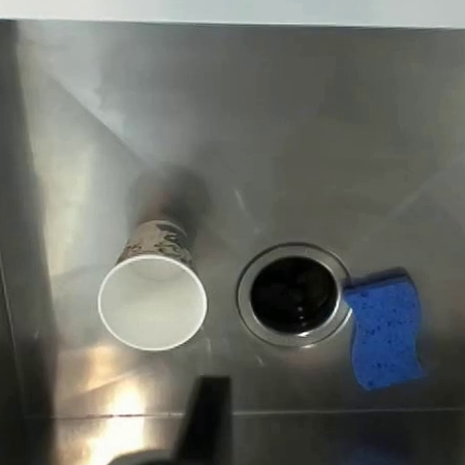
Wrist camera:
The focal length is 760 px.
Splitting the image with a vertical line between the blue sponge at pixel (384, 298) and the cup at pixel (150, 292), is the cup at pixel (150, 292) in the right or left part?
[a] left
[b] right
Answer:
[a] left
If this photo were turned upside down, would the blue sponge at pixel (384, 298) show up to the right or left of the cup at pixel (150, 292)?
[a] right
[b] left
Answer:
[b] left
